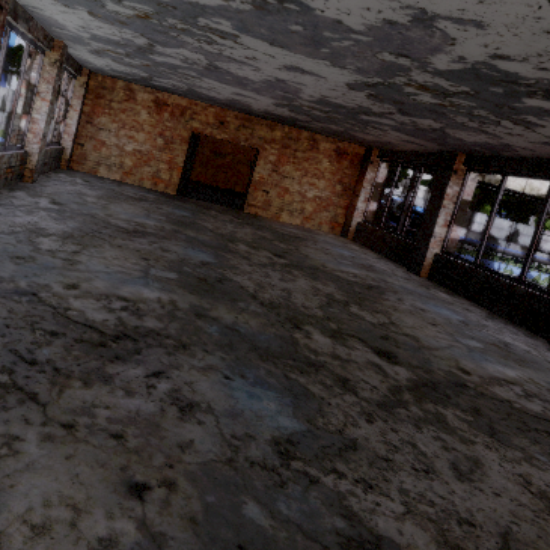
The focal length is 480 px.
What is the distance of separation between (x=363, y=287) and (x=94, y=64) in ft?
29.6

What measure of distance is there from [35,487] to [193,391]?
1.45 metres

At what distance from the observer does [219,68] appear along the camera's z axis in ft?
27.2

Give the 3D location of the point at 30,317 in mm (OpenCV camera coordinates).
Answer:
(-2021, 345, 3813)

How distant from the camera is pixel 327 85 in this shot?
7630 millimetres

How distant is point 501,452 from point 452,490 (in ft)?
3.33

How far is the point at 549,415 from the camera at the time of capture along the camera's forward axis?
5621 millimetres

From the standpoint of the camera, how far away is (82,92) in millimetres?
13484

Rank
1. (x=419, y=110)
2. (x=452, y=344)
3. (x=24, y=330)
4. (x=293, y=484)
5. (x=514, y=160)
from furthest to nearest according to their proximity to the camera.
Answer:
(x=514, y=160) → (x=419, y=110) → (x=452, y=344) → (x=24, y=330) → (x=293, y=484)

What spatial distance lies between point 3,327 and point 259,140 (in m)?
13.5

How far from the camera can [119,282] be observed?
5342 mm

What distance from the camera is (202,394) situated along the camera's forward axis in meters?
3.60

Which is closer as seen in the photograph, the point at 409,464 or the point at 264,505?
the point at 264,505

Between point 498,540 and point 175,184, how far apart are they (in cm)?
1398

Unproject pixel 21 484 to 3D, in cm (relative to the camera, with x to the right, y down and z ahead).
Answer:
(-117, 95, 223)

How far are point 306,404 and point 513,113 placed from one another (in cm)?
516

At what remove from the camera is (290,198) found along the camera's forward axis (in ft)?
55.0

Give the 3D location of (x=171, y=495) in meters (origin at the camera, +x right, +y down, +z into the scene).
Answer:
(-0.54, 1.07, 2.54)

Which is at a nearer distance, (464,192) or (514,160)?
(514,160)

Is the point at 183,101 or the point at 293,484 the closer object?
the point at 293,484

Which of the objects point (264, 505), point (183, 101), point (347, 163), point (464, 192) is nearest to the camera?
point (264, 505)

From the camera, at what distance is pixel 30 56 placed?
9103 mm

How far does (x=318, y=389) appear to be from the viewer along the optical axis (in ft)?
14.3
